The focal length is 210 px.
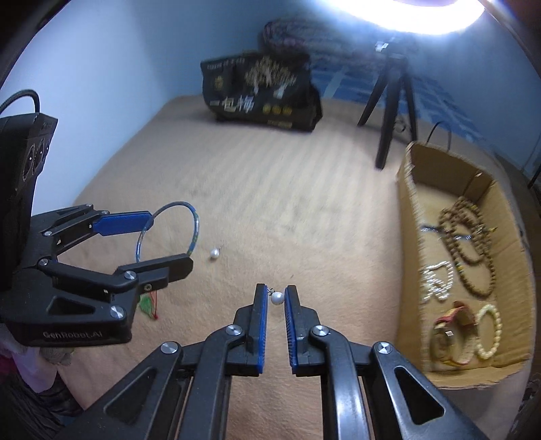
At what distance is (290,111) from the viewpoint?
12.01 inches

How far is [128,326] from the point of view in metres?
0.07

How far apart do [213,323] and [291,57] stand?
37.1cm

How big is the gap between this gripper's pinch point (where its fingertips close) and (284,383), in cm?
9.1

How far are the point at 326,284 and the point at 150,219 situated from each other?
0.17 metres

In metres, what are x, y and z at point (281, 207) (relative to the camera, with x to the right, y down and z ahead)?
(0.010, -0.033, 0.244)

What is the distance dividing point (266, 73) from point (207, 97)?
0.15 metres

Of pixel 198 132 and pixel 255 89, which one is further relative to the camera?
pixel 198 132

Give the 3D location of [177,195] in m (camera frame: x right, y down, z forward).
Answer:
(-0.139, -0.058, 0.279)

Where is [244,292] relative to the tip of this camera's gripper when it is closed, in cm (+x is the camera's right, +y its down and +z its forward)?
(-2.7, 1.9, 6.3)

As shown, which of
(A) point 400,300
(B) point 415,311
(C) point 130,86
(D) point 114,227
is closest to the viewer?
(B) point 415,311

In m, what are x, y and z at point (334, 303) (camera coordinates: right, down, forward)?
(0.056, 0.062, 0.176)

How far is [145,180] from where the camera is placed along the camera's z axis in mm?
316

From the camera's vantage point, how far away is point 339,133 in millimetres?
323

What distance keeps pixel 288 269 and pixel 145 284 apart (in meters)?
0.13

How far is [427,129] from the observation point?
1.080 ft

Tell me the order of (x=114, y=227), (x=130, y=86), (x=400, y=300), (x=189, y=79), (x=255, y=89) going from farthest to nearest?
(x=189, y=79)
(x=130, y=86)
(x=255, y=89)
(x=400, y=300)
(x=114, y=227)

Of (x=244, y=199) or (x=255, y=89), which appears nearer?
(x=244, y=199)

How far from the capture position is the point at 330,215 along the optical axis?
229 millimetres

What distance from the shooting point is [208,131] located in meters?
0.38

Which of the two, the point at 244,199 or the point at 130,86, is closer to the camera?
the point at 244,199

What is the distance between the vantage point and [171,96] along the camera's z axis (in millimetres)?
508

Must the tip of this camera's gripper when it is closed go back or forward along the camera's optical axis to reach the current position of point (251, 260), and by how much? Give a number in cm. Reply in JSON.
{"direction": "forward", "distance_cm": 8.1}

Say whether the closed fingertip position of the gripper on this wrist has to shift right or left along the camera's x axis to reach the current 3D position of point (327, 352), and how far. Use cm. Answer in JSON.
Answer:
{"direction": "right", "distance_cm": 1.9}

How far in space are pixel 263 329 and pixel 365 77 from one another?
0.91 metres

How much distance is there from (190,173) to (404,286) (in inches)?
12.80

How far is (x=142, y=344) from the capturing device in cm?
17.0
